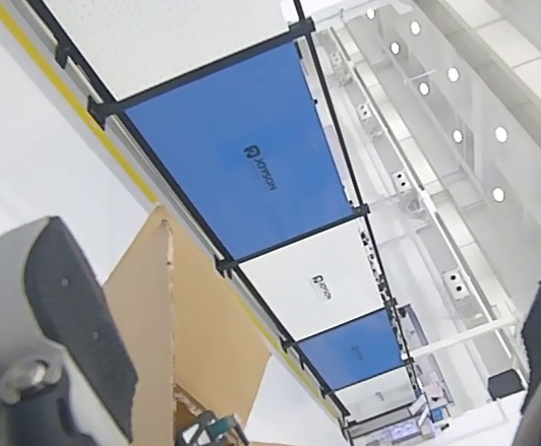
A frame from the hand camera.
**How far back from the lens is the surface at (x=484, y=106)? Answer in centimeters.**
790.1

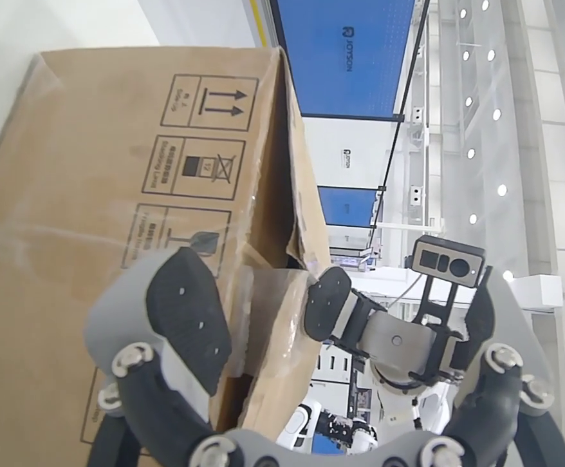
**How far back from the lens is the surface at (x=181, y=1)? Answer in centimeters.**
136.4

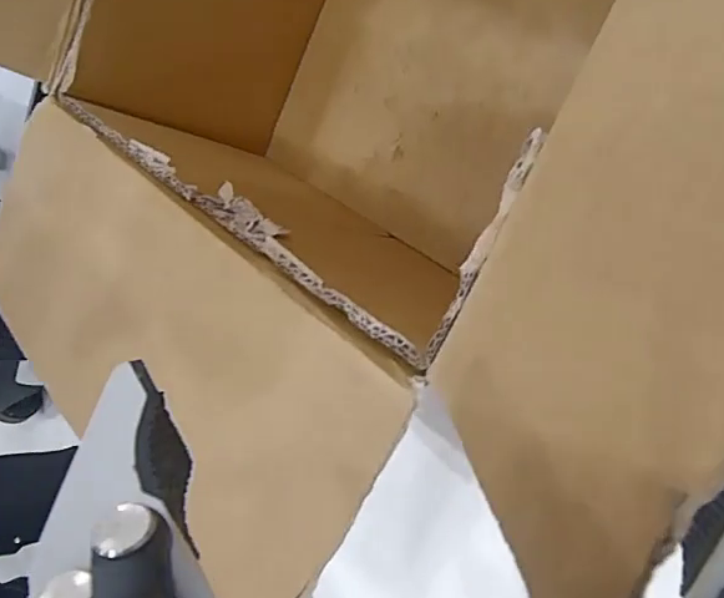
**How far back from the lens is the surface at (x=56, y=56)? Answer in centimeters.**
37.7

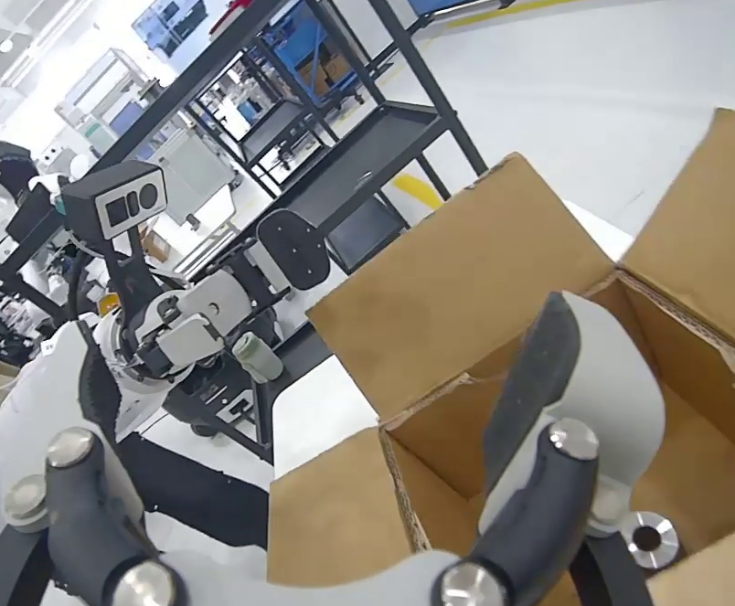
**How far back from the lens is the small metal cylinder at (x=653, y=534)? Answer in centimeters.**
32.7

